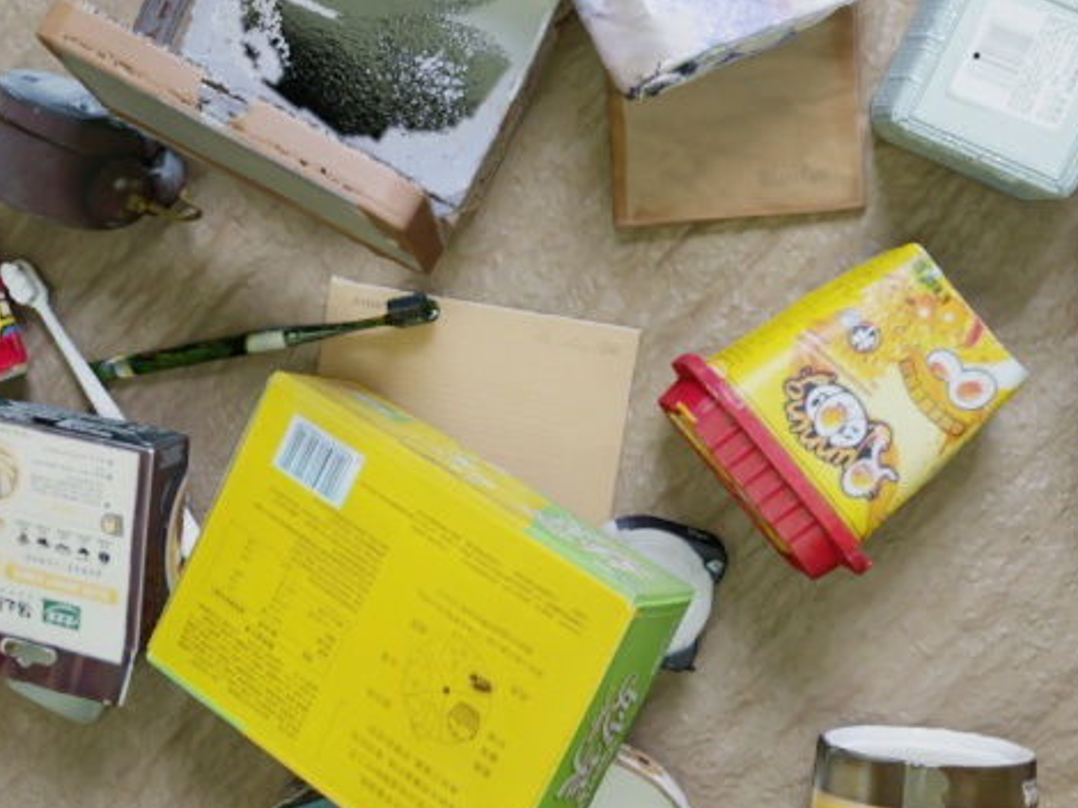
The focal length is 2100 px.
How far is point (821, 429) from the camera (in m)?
0.860
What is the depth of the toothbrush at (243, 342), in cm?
101.5
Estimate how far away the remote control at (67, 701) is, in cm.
105.9
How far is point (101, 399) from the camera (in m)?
1.025
